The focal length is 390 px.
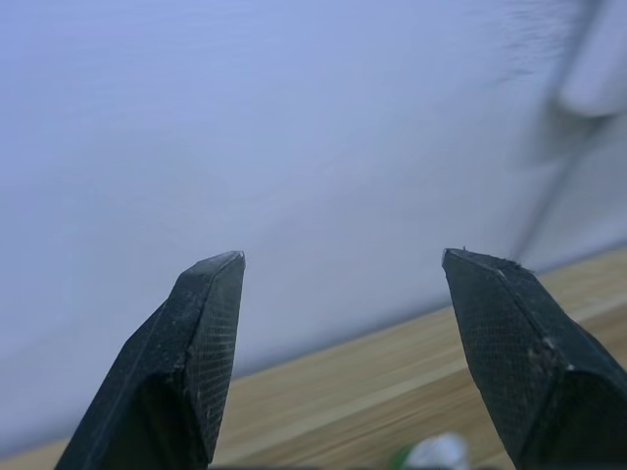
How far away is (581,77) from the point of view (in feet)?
0.724

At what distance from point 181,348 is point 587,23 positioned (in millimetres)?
256

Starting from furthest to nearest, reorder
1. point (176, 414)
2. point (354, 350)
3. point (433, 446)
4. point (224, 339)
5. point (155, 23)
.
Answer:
point (354, 350) > point (433, 446) > point (155, 23) > point (224, 339) > point (176, 414)

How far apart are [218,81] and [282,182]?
0.066 meters

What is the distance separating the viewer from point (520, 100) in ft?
0.803

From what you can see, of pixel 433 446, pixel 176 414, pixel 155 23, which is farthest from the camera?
pixel 433 446

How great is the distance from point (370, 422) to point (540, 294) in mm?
245

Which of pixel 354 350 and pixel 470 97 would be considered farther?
pixel 354 350

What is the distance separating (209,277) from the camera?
0.076 m

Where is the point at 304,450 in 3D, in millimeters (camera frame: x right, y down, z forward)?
(-5, 152, 267)

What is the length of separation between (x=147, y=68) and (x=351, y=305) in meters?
0.226

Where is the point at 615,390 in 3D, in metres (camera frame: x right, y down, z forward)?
(0.043, 0.022, 0.054)

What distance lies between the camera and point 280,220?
0.238 meters

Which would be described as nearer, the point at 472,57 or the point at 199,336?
the point at 199,336

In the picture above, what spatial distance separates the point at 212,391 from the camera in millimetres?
72

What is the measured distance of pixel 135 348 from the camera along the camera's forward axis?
0.065 meters

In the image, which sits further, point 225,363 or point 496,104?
point 496,104

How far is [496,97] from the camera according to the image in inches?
9.36

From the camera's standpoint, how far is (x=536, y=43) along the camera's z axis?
8.85 inches

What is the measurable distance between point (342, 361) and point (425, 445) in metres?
0.109

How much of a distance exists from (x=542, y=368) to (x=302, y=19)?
0.171 metres

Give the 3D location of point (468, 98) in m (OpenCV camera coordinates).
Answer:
(0.095, -0.081, 0.232)

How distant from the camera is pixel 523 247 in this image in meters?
0.345
